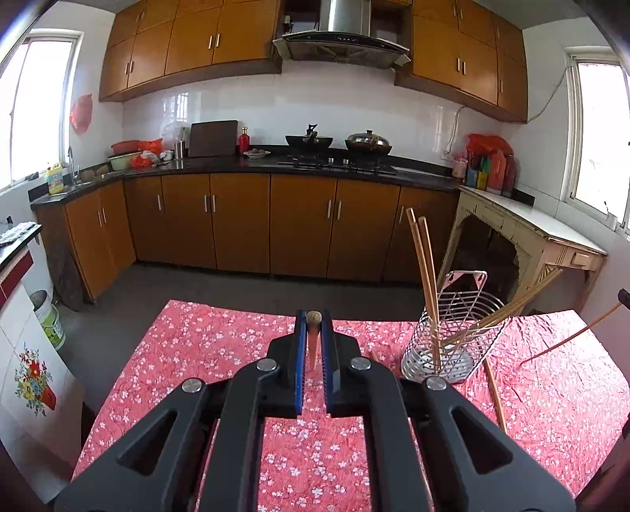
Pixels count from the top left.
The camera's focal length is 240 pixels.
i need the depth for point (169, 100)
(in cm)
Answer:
about 149.5 cm
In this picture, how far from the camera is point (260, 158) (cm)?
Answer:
about 152.1 cm
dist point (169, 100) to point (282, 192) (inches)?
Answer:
about 57.7 in
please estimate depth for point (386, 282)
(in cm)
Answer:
about 166.2 cm
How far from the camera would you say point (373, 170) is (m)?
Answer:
about 1.380 m
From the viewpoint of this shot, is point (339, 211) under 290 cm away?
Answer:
yes
